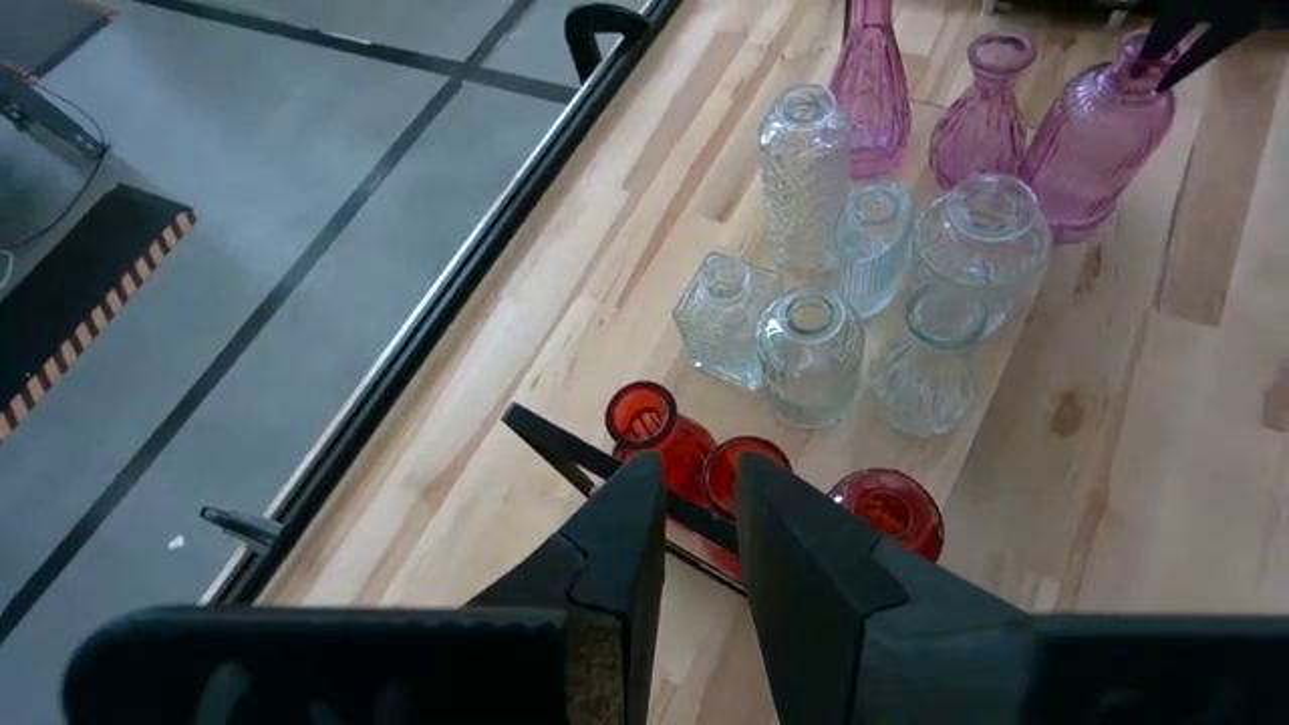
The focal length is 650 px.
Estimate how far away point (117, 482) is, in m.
1.71
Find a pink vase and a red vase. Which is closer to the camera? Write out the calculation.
Pink vase: pixel (1108, 119), depth ≈ 35.4 cm
Red vase: pixel (879, 494), depth ≈ 26.7 cm
Compare the depths: 26.7 < 35.4
Answer: red vase
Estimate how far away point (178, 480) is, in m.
1.67
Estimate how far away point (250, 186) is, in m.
2.17
